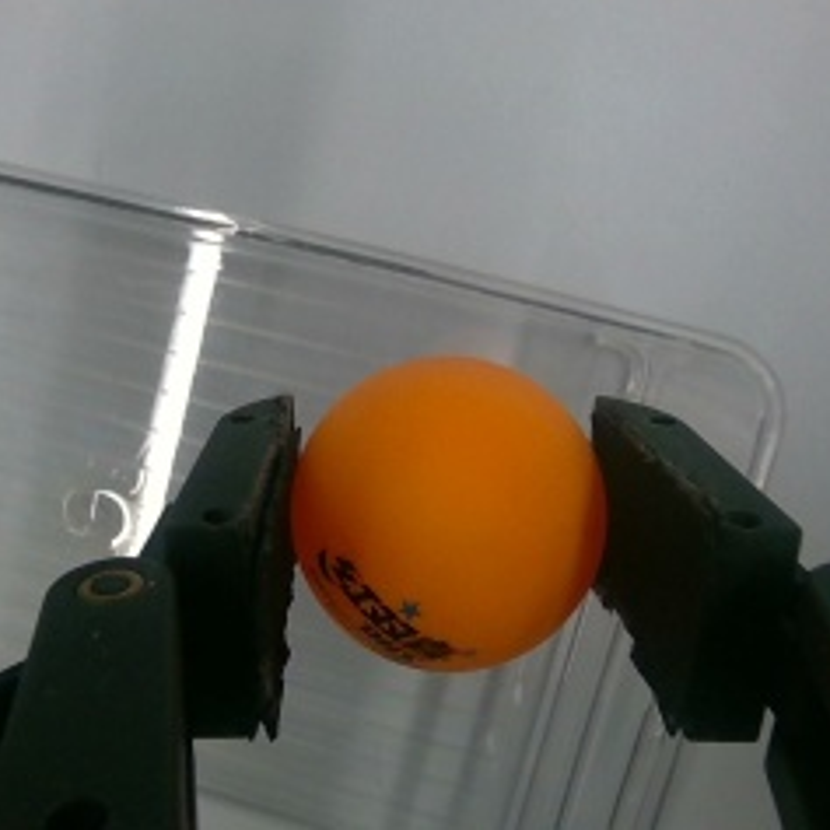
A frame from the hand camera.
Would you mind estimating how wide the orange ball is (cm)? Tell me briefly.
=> 3.4 cm, roughly.
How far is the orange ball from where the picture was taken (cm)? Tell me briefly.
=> Its depth is about 7.5 cm.
